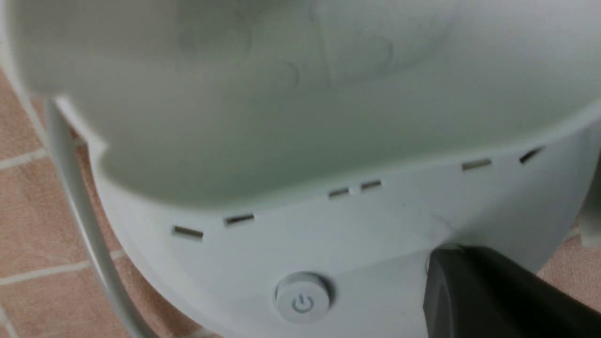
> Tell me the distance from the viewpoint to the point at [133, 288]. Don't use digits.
fifteen centimetres
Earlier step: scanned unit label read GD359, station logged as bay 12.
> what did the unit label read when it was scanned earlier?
The unit label read GD359.
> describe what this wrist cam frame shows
A close-up of a white appliance with a round power button and small dark slots, sitting on a reddish-brown tiled surface, with a pale cord or tube at the left and a dark gripper part at the lower right.
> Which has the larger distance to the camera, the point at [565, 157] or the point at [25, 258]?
the point at [25, 258]
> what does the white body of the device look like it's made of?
It looks like smooth, glossy plastic.
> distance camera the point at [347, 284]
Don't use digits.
twelve centimetres
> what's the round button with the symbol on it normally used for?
It's normally used to turn the device on or off.
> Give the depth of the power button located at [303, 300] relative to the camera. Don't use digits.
twelve centimetres
